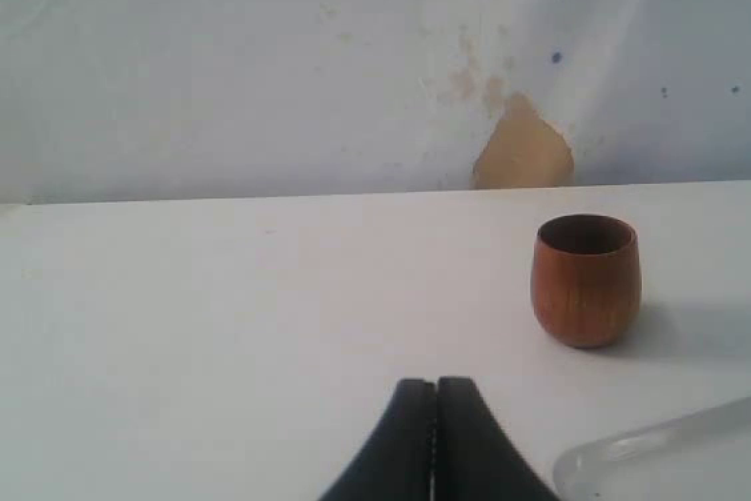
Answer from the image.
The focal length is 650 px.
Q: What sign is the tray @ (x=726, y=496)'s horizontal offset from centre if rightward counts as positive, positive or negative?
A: positive
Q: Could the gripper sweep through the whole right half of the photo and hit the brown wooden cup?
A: yes
